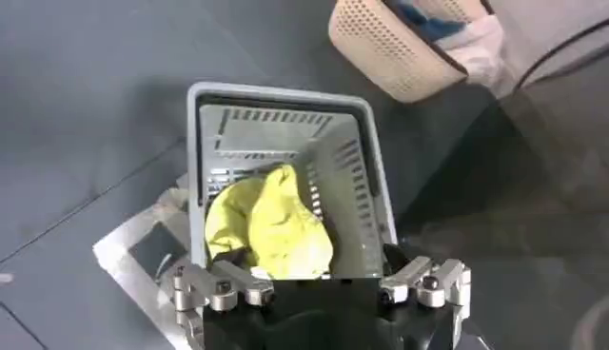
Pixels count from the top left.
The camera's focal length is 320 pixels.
[request] i need the depth for the yellow cloth near (270, 223)
Give it in centimetres. A rough figure will do.
[reply] 52
[request] What's the range from the camera to the point at (74, 78) in centimetres? A rough figure will do.
[reply] 59
[request] How far does the point at (302, 227) lie from the point of view of this shot in centimetres? A rough figure will do.
[reply] 53
